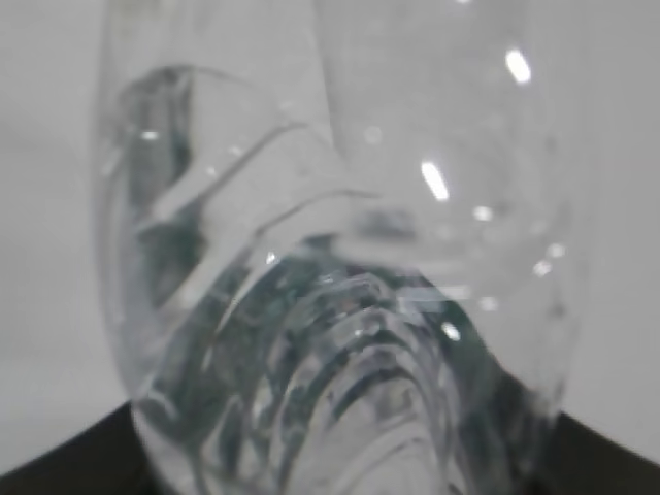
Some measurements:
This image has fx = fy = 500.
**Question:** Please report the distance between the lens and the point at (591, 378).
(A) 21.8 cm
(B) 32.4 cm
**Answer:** (B)

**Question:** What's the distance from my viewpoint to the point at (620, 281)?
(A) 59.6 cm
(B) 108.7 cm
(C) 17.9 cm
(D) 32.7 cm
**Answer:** (D)

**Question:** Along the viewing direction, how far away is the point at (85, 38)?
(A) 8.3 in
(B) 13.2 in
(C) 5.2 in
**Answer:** (B)

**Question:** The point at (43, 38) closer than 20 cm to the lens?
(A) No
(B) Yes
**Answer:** (A)

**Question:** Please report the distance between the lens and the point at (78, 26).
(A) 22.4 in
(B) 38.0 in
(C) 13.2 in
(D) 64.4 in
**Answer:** (C)

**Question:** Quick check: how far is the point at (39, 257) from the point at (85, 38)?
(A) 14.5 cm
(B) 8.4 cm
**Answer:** (A)

